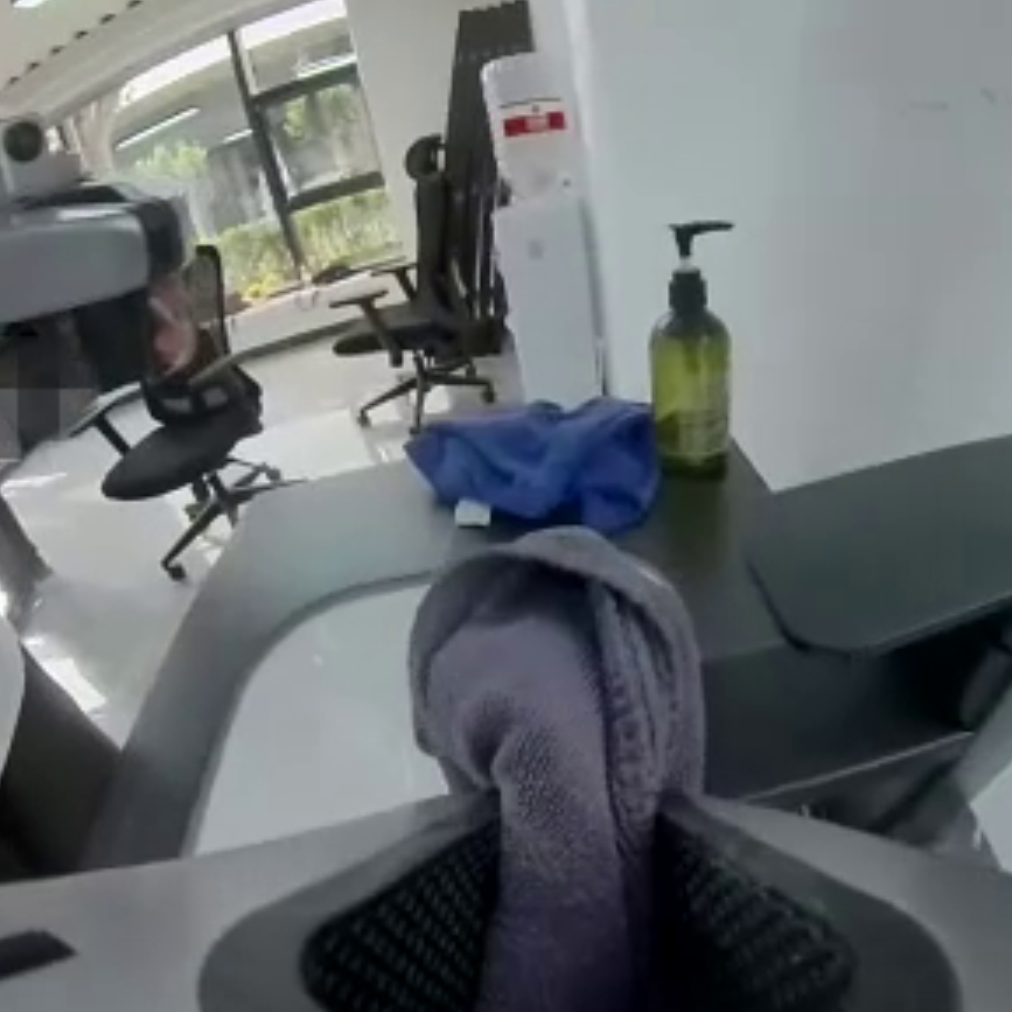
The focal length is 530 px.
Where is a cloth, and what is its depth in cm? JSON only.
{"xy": [537, 460], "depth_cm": 39.0}
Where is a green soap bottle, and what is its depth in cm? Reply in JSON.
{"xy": [691, 355], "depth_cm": 35.3}
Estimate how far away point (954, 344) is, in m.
0.27
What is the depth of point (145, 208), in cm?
11.6
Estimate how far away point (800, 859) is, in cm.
7.2
